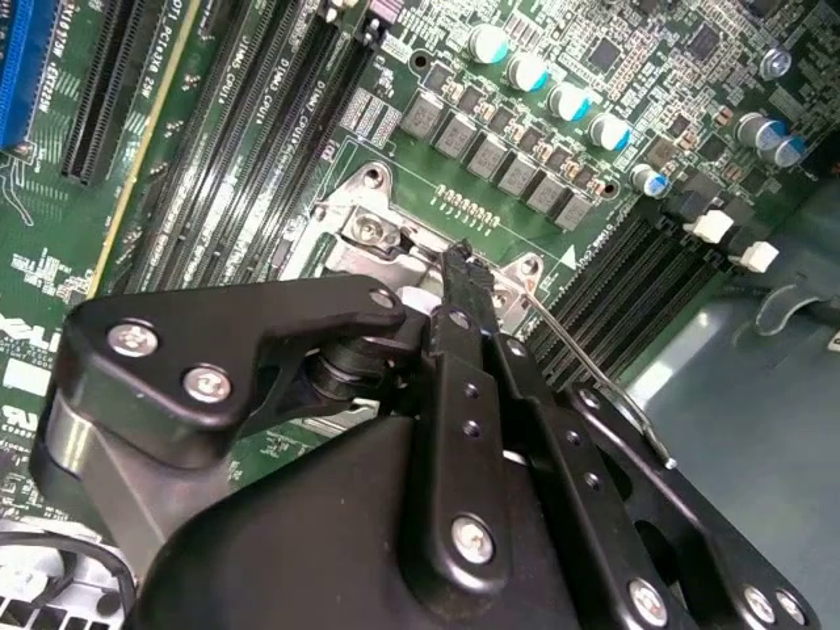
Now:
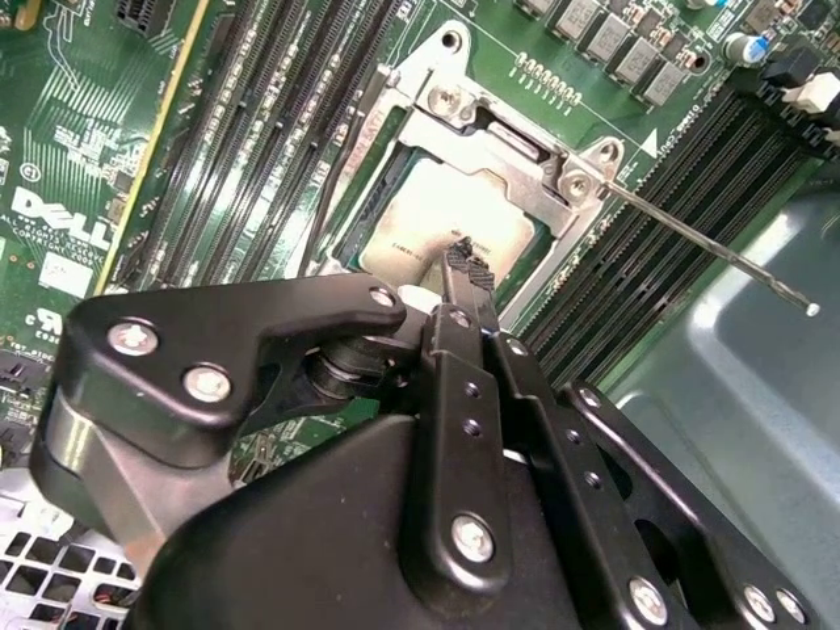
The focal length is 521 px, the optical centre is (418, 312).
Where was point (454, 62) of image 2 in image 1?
[378, 194]
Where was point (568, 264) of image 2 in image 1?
hidden
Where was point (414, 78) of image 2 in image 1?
[340, 209]
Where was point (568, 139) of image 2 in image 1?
[491, 256]
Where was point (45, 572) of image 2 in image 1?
out of view
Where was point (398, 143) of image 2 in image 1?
[325, 268]
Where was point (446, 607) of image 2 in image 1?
on the gripper
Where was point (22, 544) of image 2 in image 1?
out of view
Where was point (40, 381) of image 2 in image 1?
[7, 467]
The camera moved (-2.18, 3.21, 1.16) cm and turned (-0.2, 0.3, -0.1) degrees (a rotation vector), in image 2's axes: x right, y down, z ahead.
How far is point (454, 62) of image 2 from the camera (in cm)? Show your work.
In image 1: (378, 194)
Lens distortion: small
Without the rotation = (378, 194) rotated by (0.2, -0.3, 0.1) degrees = (375, 192)
Disparity in y = 192 - 62 = 130 px
Pixels from centre = 192 - 312 = -120 px
Depth = (focal length × move down - pixels from centre × move ahead) / disparity = (521 × 3.21 - (-120) × 1.16) / 130 = (1672.41 - (-139.2)) / 130 = 1811.61 / 130 = 13.9 cm
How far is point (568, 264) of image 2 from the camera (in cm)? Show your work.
In image 1: hidden, so can't triangulate
Estimated depth ≈ 17.1 cm
